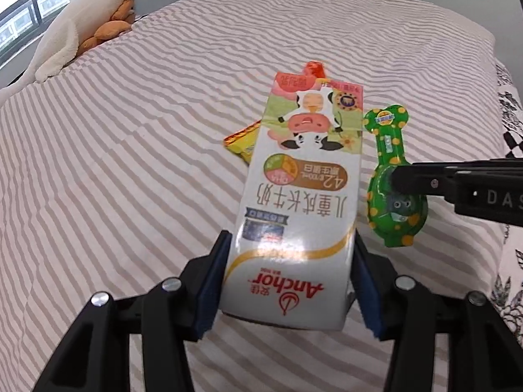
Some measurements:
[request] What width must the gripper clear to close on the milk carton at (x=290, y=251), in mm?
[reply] approx. 46 mm
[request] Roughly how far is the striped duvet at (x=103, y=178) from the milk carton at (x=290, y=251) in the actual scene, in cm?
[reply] approx. 32.7 cm
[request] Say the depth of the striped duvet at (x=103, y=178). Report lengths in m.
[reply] approx. 0.290 m
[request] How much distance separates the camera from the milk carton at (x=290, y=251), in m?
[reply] approx. 0.093 m
